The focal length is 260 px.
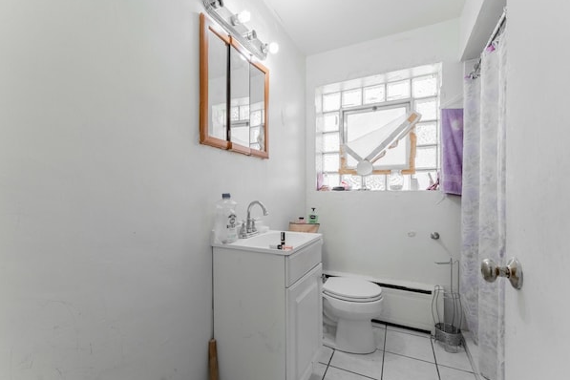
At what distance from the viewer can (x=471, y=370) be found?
1.66 m

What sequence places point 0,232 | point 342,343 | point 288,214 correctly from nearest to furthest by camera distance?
point 0,232, point 342,343, point 288,214

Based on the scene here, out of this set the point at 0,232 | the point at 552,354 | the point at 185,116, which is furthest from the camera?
the point at 185,116

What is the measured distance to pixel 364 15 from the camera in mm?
2041

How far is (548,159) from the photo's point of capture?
0.48 m

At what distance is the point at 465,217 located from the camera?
74.2 inches

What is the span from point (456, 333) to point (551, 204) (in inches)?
76.2

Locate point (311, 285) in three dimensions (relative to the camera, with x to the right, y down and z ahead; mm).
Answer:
(153, 554, 1489)

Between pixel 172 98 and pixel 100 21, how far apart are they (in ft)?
1.16

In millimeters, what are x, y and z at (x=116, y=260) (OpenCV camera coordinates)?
(-623, 258, 937)

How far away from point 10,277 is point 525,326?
1.27m

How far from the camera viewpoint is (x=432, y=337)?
2011 mm

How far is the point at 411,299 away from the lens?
6.96 feet

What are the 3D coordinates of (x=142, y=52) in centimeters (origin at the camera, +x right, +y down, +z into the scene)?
(-58, -56, 104)

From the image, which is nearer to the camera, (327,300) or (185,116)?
(185,116)

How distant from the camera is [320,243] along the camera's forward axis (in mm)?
1622

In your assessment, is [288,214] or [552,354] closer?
[552,354]

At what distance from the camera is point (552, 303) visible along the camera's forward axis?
0.46 metres

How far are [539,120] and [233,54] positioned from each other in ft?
4.78

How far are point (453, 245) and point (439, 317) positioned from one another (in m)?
0.57

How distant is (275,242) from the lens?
5.42 feet

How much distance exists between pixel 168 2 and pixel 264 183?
1154 millimetres
